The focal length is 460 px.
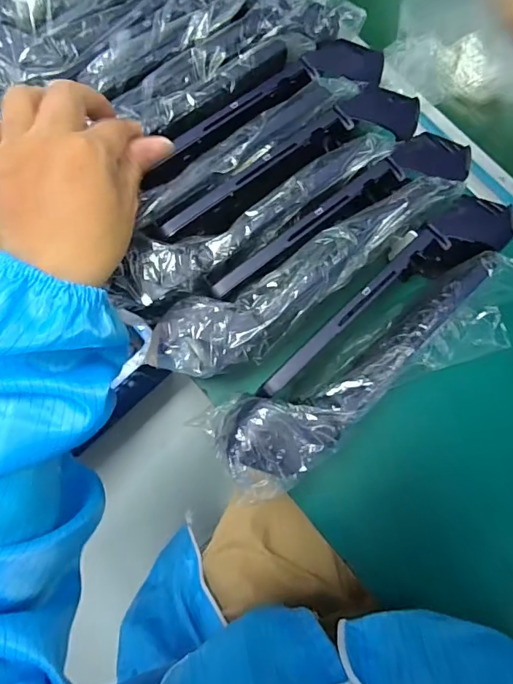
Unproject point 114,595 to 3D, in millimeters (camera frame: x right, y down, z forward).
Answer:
(-275, 471, 944)

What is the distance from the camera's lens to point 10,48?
0.29 metres

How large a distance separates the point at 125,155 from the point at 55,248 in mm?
75

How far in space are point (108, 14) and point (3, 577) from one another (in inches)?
14.66

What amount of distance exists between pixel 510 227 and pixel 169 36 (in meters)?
0.29

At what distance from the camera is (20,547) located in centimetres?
25.8

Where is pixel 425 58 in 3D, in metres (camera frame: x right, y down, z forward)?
(0.166, -0.280, 0.422)

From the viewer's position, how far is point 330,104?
0.33 m

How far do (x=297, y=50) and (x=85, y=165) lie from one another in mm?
220

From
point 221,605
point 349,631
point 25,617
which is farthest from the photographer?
point 221,605

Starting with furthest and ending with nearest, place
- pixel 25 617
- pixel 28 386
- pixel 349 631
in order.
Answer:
pixel 349 631 > pixel 25 617 > pixel 28 386

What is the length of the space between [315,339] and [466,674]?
18.2 cm

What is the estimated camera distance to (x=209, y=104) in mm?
321

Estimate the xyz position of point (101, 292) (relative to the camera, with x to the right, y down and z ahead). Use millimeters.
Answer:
(-85, -29, 244)

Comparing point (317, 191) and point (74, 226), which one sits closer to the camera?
point (74, 226)

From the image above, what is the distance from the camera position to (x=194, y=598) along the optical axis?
0.50 meters

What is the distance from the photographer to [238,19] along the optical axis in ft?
1.06

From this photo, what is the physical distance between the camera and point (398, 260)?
0.32 metres

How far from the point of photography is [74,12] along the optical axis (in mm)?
304

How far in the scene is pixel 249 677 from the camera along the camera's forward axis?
0.859 ft

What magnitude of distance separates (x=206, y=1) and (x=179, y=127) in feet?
0.34

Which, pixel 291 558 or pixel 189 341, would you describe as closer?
pixel 189 341
